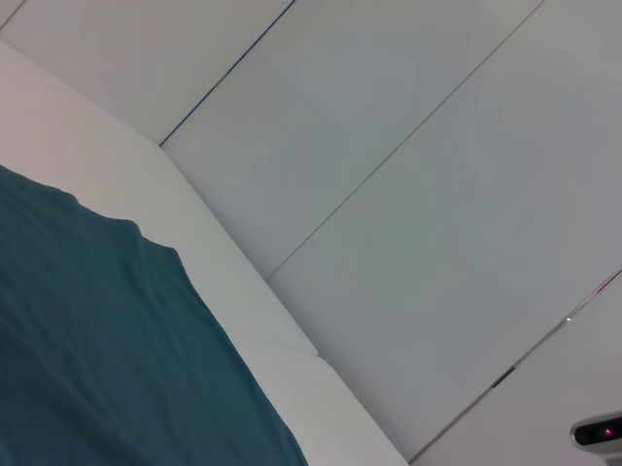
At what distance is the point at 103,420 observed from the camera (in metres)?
0.353

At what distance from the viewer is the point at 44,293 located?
1.417ft

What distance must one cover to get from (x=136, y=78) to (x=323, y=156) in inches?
14.34

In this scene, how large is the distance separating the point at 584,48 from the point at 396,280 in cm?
44.8

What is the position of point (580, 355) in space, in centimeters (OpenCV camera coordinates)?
(37.2, 16.1, 80.6)

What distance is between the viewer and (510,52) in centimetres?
94.4

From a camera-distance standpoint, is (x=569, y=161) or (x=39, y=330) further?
(x=569, y=161)

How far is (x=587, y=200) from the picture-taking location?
84.7 cm

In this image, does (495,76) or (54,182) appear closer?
(54,182)

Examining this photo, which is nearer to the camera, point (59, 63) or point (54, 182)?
point (54, 182)

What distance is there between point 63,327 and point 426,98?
2.445 feet

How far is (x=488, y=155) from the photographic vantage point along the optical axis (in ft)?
3.033

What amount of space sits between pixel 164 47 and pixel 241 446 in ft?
2.623

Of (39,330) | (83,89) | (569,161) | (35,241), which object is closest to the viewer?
(39,330)

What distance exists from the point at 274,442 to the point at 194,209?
1.890 feet

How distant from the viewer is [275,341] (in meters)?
0.787

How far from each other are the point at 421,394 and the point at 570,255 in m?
0.292

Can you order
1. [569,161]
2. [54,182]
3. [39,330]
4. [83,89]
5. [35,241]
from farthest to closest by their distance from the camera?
[83,89], [569,161], [54,182], [35,241], [39,330]

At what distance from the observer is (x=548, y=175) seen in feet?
2.881

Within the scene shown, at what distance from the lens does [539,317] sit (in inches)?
33.02

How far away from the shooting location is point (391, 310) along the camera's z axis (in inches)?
36.83

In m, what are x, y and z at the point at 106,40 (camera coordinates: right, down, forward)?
(-0.328, -0.326, 0.990)

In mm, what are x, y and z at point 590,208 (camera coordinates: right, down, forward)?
(402, -41, 843)
